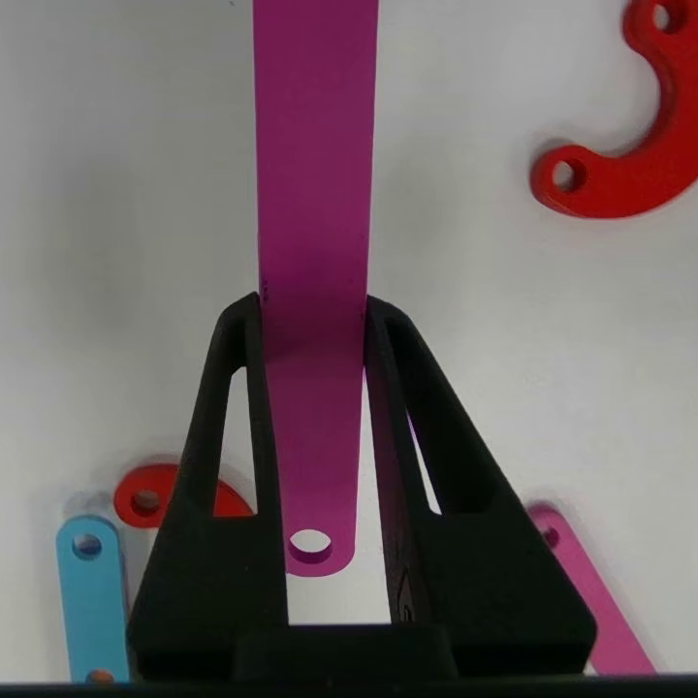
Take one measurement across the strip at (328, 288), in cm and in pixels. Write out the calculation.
True span ~ 2.1 cm
Edges: (259, 288), (366, 288)
Apparent span = 366 - 259 = 107 px
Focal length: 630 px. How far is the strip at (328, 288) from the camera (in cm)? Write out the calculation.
Depth = focal length * true span / apparent span = 630 * 2.1 / 107 = 12.4 cm
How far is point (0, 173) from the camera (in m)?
0.189
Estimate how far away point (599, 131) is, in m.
0.188
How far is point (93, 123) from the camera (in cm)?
18.6
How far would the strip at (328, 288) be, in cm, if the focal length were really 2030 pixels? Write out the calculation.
Depth = focal length * true span / apparent span = 2030 * 2.1 / 107 = 39.8 cm
